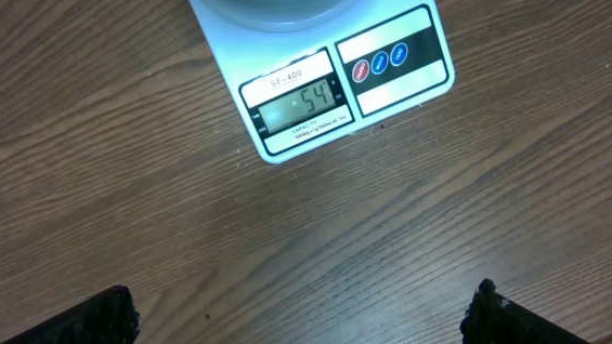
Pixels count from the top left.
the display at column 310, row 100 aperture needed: 0.021 metres
